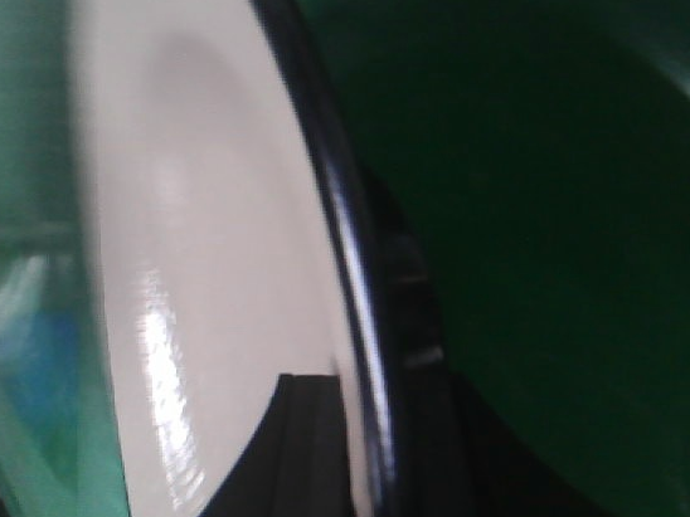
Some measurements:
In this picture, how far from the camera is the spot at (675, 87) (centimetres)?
14.6 centimetres
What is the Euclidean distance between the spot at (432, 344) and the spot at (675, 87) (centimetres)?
9.6 centimetres
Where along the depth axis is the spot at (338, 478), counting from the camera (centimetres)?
8.0 centimetres
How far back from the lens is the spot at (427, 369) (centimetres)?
9.3 centimetres
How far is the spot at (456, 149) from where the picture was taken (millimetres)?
192 millimetres
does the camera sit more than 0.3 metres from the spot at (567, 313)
no
